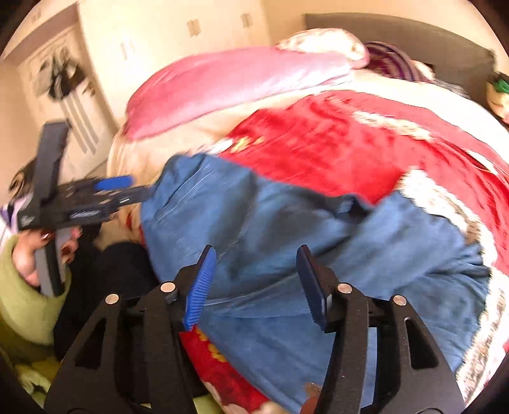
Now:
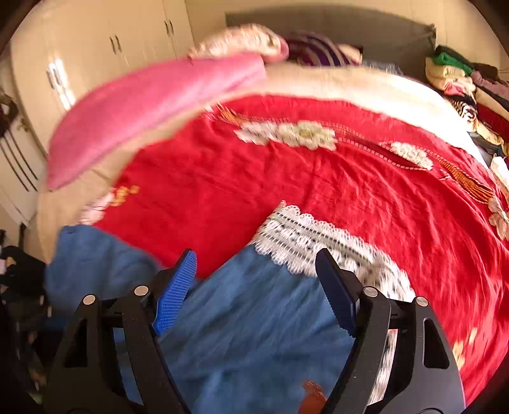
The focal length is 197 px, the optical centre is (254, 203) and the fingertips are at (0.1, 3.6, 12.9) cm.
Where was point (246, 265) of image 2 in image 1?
[397, 203]
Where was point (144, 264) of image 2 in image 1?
[296, 195]
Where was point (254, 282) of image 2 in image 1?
[408, 214]
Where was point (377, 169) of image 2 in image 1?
[463, 165]
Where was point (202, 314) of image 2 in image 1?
[383, 230]
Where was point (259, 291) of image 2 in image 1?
[415, 220]
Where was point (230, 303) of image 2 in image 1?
[396, 227]
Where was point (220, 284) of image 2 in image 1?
[386, 212]
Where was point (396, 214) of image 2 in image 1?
[477, 198]
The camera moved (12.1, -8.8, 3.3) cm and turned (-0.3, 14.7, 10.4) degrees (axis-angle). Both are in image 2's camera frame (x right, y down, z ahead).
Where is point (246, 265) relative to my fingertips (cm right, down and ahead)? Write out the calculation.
Match in image 1: (397, 203)
Lens distortion: too large to triangulate
Estimated depth ≈ 18.4 cm
Right of the camera ≈ -0.8 cm
Down from the camera ≈ 6.0 cm
From the fingertips = (right, down, depth) − fingertips = (-0.8, 6.0, 18.4) − (0.1, 3.6, 12.9) = (-0.9, 2.4, 5.5) cm
Between the fingers? no
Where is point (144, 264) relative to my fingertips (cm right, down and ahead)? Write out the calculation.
Match in image 1: (296, 195)
Lens distortion: too large to triangulate
Estimated depth ≈ 19.9 cm
Right of the camera ≈ -13.0 cm
Down from the camera ≈ 7.2 cm
From the fingertips = (right, down, depth) − fingertips = (-13.0, 7.2, 19.9) − (0.1, 3.6, 12.9) = (-13.1, 3.6, 7.0) cm
Between the fingers? no
